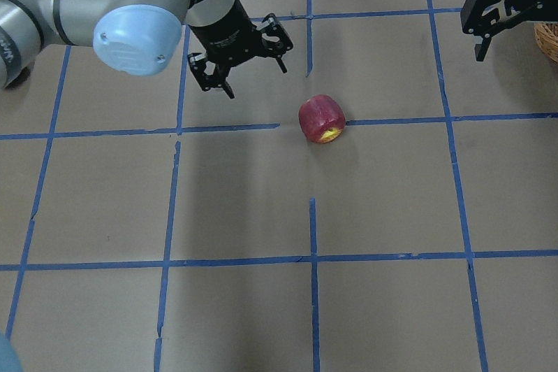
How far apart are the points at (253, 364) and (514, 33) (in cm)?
75.2
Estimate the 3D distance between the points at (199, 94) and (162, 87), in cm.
7.7
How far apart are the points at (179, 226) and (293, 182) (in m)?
0.21
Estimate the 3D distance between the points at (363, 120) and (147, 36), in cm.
49.6
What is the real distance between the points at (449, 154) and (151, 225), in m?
0.53
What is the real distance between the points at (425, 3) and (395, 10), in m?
0.06
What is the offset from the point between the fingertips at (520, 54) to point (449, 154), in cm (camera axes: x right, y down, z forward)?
1.1, 12.4, 29.7
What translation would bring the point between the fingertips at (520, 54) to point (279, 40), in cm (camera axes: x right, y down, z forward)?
-27.7, -4.7, 16.8
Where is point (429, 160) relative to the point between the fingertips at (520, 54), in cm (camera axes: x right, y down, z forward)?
-2.4, 13.5, 29.8
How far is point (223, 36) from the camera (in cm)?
63.3
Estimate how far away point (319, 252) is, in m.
0.79
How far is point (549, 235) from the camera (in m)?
0.78
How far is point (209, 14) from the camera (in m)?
0.60
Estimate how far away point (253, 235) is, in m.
0.81
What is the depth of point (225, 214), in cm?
82.7
